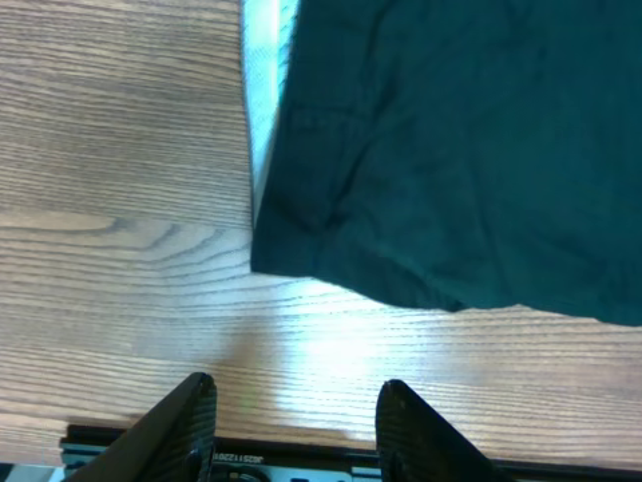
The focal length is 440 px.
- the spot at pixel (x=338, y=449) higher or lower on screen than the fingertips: lower
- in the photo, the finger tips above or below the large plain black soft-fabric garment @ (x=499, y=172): below
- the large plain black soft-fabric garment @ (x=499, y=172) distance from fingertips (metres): 0.239
